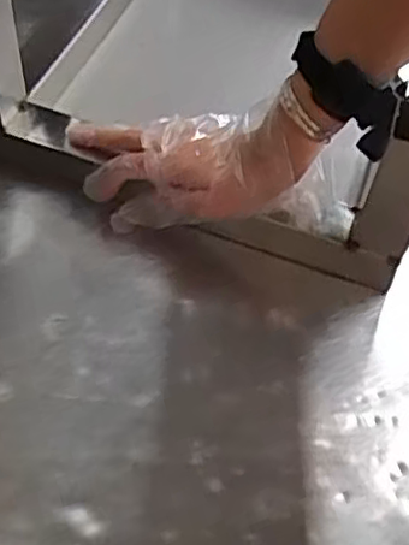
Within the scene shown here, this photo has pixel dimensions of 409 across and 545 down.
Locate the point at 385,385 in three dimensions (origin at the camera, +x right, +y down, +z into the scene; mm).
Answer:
(118, 73, 512)

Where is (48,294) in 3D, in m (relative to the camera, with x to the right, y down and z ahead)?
(-0.108, 0.014, 0.535)

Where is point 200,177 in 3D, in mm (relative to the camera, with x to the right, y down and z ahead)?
(-3, -66, 523)

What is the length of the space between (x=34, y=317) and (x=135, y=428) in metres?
0.106

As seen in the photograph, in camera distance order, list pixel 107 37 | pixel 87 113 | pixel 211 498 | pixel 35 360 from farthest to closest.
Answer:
1. pixel 107 37
2. pixel 87 113
3. pixel 35 360
4. pixel 211 498

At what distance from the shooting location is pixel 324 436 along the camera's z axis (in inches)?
19.12

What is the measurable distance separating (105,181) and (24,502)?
22.8cm

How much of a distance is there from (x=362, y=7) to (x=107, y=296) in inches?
10.16

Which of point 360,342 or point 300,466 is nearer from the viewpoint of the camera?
point 300,466

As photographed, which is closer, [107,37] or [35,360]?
[35,360]

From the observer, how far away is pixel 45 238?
1.860 feet

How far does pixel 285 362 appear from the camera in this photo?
52.4 centimetres

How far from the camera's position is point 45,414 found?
47.7 centimetres

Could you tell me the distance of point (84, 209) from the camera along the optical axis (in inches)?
23.09

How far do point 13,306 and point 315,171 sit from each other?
233 millimetres

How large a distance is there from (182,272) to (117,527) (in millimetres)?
190

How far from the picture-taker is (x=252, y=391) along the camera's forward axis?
0.502 m

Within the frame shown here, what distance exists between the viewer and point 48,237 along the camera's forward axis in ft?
1.865

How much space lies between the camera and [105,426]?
0.478 meters

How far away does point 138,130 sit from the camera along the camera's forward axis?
0.562m

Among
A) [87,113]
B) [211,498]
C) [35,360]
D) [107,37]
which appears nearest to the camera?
[211,498]

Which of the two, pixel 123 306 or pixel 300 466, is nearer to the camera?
pixel 300 466

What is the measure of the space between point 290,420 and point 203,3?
18.08 inches
